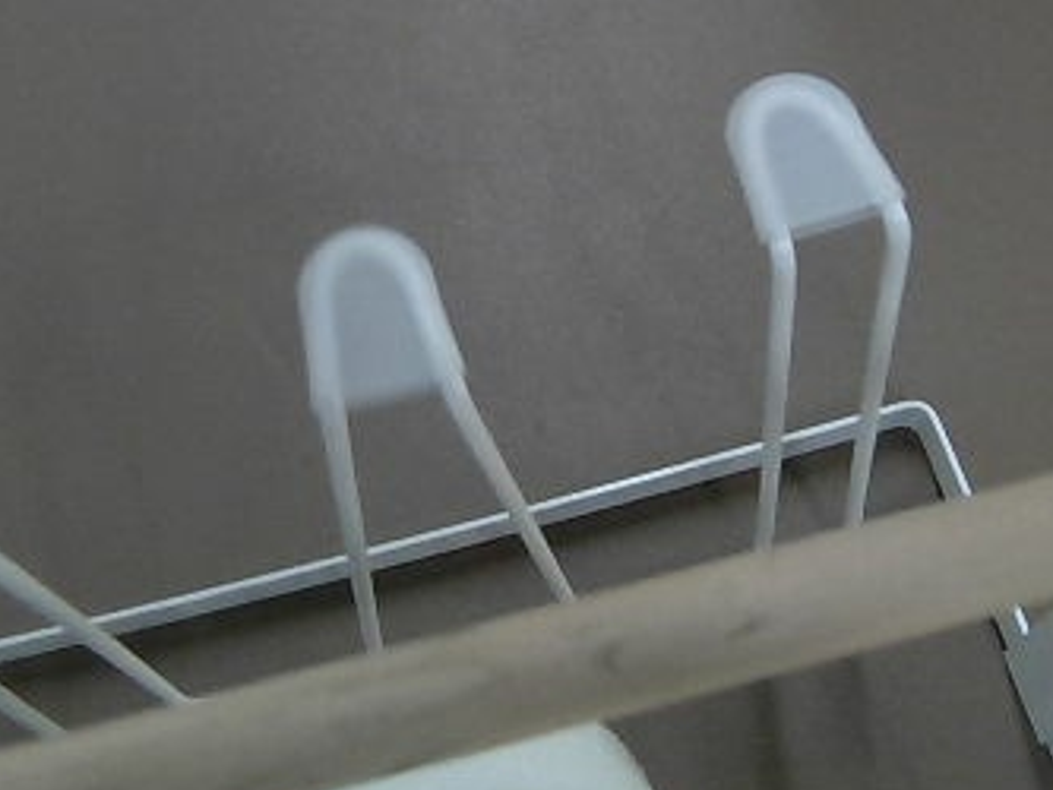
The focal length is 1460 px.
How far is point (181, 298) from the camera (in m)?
0.38
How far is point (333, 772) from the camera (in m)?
0.16
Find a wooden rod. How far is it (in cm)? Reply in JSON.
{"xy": [732, 620], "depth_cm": 16.1}
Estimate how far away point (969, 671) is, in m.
0.32
